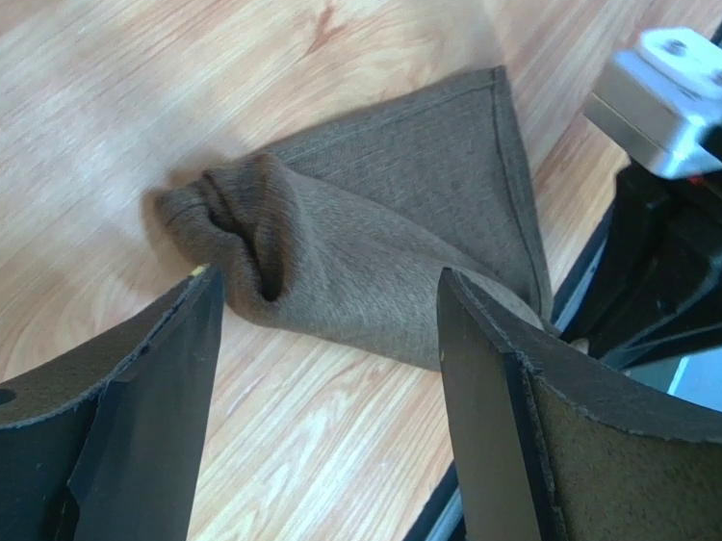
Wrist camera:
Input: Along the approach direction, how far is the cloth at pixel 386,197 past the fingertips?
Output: 9.5 cm
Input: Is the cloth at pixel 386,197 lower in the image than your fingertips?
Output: no
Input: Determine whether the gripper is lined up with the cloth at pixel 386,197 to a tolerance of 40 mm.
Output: no
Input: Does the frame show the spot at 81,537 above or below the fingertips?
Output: below
